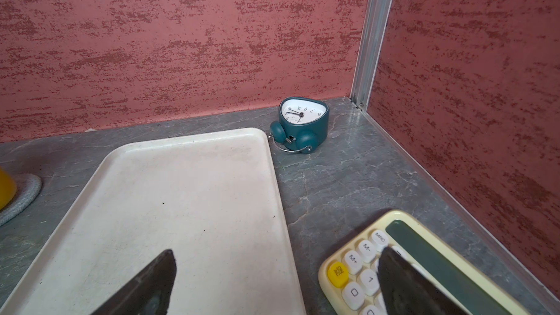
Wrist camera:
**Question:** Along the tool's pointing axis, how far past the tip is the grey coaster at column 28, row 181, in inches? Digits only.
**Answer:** 8.0

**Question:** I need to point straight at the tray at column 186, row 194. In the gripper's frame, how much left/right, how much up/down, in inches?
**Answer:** left by 4.7, then down by 4.1

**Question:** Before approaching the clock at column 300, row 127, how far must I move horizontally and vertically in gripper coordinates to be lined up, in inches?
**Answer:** right by 1.8, then down by 1.4

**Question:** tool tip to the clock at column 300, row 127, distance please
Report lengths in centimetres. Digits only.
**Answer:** 24.1

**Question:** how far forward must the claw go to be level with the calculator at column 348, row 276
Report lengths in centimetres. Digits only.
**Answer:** 5.3

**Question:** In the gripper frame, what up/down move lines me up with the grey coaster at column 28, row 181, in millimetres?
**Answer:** down by 105

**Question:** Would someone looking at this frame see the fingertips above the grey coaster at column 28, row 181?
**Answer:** no

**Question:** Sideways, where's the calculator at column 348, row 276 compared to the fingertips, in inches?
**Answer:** right by 2.7

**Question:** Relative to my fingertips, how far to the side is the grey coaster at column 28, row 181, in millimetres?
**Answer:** left by 375

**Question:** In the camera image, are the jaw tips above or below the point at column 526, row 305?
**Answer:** above

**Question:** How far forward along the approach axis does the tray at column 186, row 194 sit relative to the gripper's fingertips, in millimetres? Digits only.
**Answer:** 170

